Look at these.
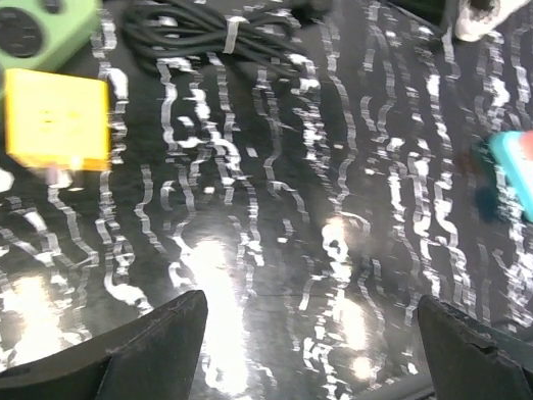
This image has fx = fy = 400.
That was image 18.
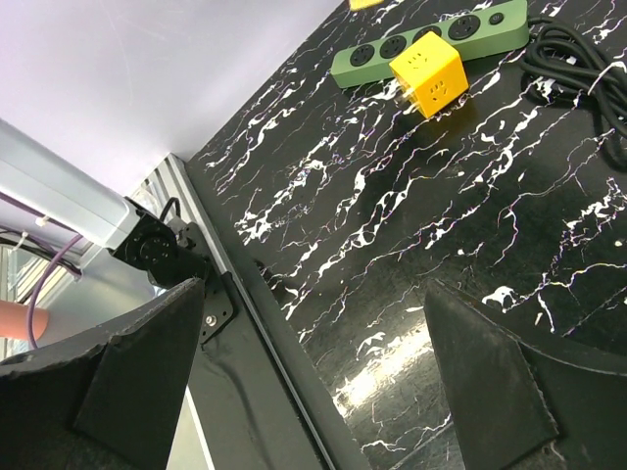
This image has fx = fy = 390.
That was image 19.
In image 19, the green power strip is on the right.
